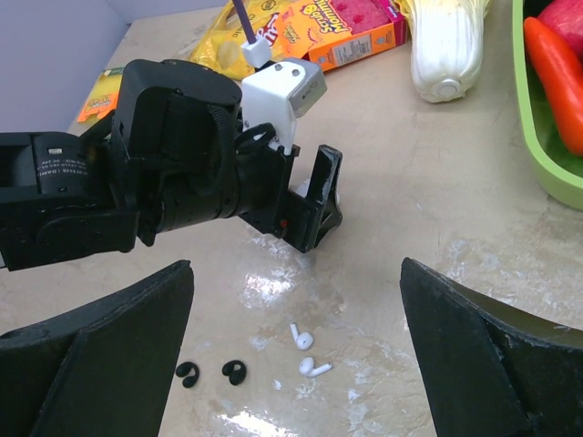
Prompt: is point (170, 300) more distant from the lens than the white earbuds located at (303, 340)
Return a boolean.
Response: false

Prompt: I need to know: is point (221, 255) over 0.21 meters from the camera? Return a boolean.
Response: true

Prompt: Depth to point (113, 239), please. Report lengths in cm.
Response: approximately 22.3 centimeters

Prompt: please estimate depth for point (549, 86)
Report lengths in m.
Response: approximately 0.317 meters

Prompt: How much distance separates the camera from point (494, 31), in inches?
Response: approximately 17.3 inches

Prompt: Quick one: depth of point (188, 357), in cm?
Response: approximately 40.7 centimeters

